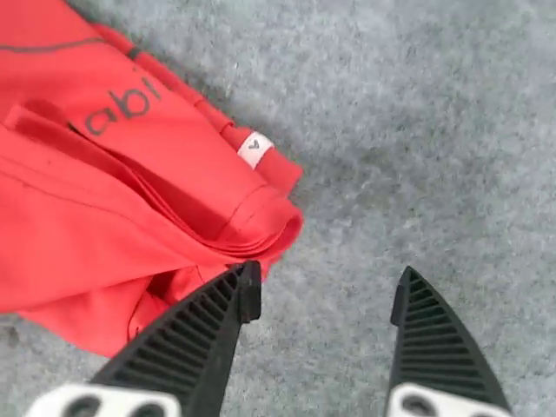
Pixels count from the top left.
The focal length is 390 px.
How far away does the red shirt sit from the point where this was shot (cm)? Round it. Digits only. Answer: 16
What's the range from the camera to the white tag (cm)? Round it. Digits only. Answer: 18
Find the true width of the white tag. Report lengths in cm. Round it. Digits only. Answer: 1
